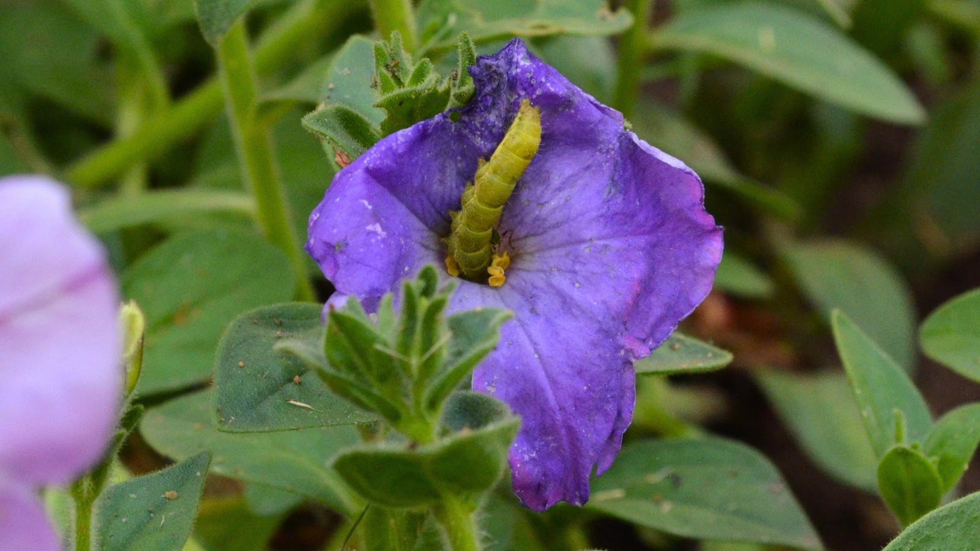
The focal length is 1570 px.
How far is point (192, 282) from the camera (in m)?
0.271
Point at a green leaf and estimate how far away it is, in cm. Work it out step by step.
Pixel: (704, 492)
Edge pixels: (600, 477), (806, 516)
Apparent span = sqrt((806 - 600)^2 + (516 - 477)^2) = 210 px
Physical span: about 3.2 cm
Distance = focal length * physical span / apparent span = 1570 * 3.2 / 210 = 23.9 cm
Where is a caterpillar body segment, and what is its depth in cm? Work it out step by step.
Pixel: (491, 201)
Edge pixels: (463, 275), (528, 101)
Apparent span = sqrt((528 - 463)^2 + (275 - 101)^2) = 186 px
Physical span: about 2.3 cm
Distance = focal length * physical span / apparent span = 1570 * 2.3 / 186 = 19.4 cm
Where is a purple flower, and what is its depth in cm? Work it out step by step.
Pixel: (561, 247)
Edge pixels: (439, 117), (631, 416)
Apparent span = sqrt((631 - 439)^2 + (416 - 117)^2) = 355 px
Physical span: about 4.4 cm
Distance = focal length * physical span / apparent span = 1570 * 4.4 / 355 = 19.5 cm
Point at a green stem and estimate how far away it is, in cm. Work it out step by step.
Pixel: (257, 149)
Edge pixels: (225, 35), (298, 298)
Apparent span = sqrt((298 - 225)^2 + (298 - 35)^2) = 273 px
Physical span: about 4.4 cm
Distance = focal length * physical span / apparent span = 1570 * 4.4 / 273 = 25.3 cm
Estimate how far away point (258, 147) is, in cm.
25.3
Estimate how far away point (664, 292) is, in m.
0.193
